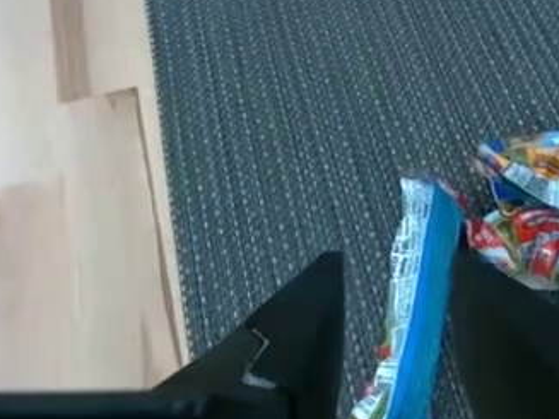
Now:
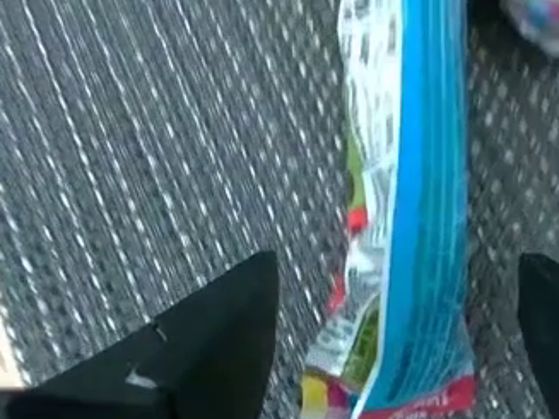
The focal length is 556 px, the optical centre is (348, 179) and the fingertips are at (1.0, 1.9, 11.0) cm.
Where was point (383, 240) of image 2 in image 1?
[396, 361]
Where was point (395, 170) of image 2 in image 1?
[408, 329]
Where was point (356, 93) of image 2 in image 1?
[395, 289]
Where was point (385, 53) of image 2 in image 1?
[412, 272]
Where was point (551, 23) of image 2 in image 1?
[499, 269]
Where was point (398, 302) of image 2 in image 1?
[399, 390]
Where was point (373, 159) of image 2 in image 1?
[398, 323]
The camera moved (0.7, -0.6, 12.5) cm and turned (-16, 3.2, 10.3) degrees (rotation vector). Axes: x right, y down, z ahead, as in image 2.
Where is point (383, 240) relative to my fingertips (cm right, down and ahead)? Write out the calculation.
In image 1: (396, 361)
Lens distortion: small
With the camera's turn undone = (396, 361) rotated by (16, -3.2, -10.3) degrees = (380, 192)
Parallax in y = 192 - 240 = -48 px
Pixels from centre = 192 - 179 = 13 px
Depth = (focal length * move down - pixels from centre * move ahead) / parallax = (556 * (-0.6) - 13 * 12.5) / (-48) = (-333.6 - 162.5) / (-48) = -496.1 / (-48) = 10.3 cm
Right of the camera = (x - centre x) * depth / focal length = (383 - 348) * 10.3 / 556 = 0.6 cm
Down from the camera = (y - centre y) * depth / focal length = (240 - 179) * 10.3 / 556 = 1.1 cm
From the fingertips = (right, down, depth) - fingertips = (0.6, 1.1, 10.3) - (1.0, 1.9, 11.0) = (-0.4, -0.8, -0.7) cm
Is that point where the fingertips would close? yes
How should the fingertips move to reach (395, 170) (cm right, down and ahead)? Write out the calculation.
In image 1: (408, 329)
Lens distortion: small
With the camera's turn undone = (408, 329) rotated by (16, -3.2, -10.3) degrees = (386, 161)
Parallax in x = 386 - 395 = -9 px, too small to triangulate
Depth ≈ 10.0 cm
Right of the camera = (x - centre x) * depth / focal length = (395 - 348) * 10.0 / 556 = 0.8 cm
Down from the camera = (y - centre y) * depth / focal length = (170 - 179) * 10.0 / 556 = -0.2 cm
From the fingertips = (right, down, depth) - fingertips = (0.8, -0.2, 10.0) - (1.0, 1.9, 11.0) = (-0.2, -2.1, -1.0) cm
Is that point where the fingertips would close? no
